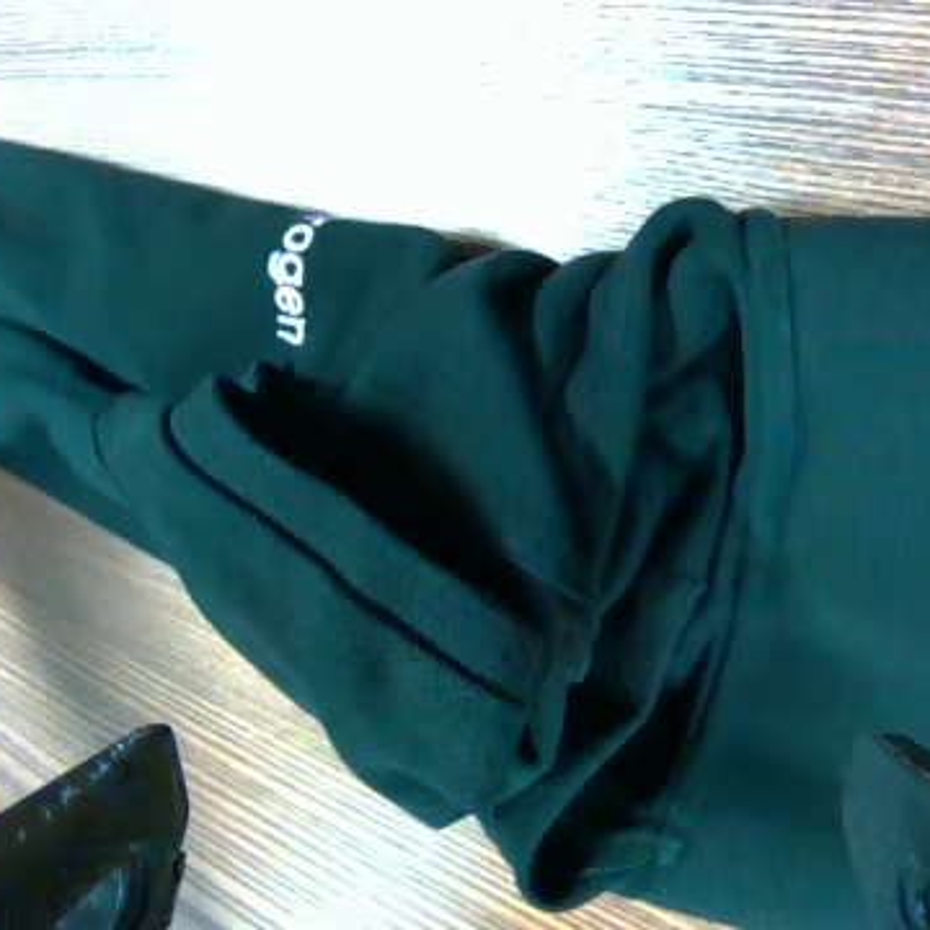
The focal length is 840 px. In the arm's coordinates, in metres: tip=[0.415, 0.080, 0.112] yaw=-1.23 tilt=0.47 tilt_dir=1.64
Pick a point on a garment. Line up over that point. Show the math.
Garment: pixel (603, 512)
Spot straight below the gripper: (744, 494)
Offset right in the picture ≈ -0.025 m
Offset up in the picture ≈ -0.001 m
Picture right, in the arm's axes = (cos(yaw), sin(yaw)) = (cos(-1.23), sin(-1.23)) = (0.334, -0.942)
Picture up, in the arm's axes = (-sin(yaw), cos(yaw)) = (0.942, 0.334)
Move = offset right * picture right + offset up * picture up = -0.025 * (0.334, -0.942) + (-0.001) * (0.942, 0.334) = (-0.009, 0.023) m
Goal = tip + move = (0.415, 0.080) + (-0.009, 0.023) = (0.406, 0.103) m
Length of the move = sqrt((-0.009)^2 + 0.023^2) = 0.025 m
Already lined up (within 0.02 m)? 0.025 >= 0.02, so no
